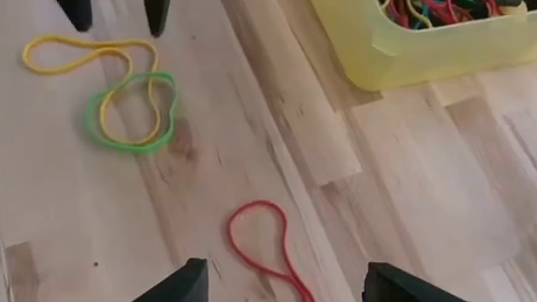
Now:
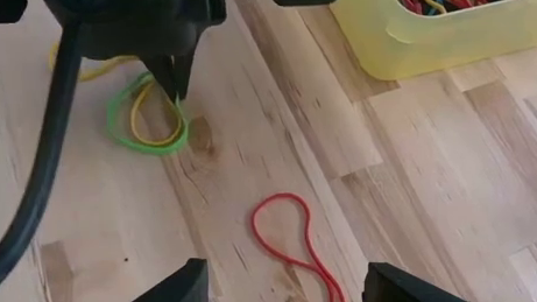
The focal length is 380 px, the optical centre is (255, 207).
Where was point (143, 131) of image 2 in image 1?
[120, 130]
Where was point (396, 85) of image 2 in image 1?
[380, 96]
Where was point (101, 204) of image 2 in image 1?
[73, 206]
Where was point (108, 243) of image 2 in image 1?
[79, 246]
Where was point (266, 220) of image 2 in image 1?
[242, 228]
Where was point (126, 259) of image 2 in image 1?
[96, 264]
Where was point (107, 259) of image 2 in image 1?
[77, 263]
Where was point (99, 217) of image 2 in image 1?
[70, 219]
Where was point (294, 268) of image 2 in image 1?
[268, 278]
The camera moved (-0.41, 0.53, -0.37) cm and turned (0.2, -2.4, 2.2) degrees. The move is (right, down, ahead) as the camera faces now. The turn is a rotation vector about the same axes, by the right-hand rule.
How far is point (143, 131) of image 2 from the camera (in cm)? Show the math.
Match in image 1: (120, 130)
Lens distortion: small
With the camera's turn undone = (120, 130) rotated by (-0.2, 2.4, -2.2) degrees = (135, 137)
Disparity in x = 135 − 143 = -8 px, too small to triangulate
Depth ≈ 24.3 cm
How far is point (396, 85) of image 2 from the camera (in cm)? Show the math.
Match in image 1: (380, 96)
Lens distortion: small
With the camera's turn undone = (380, 96) rotated by (-0.2, 2.4, -2.2) degrees = (393, 91)
Disparity in y = 91 − 85 = 6 px, too small to triangulate
Depth ≈ 27.5 cm
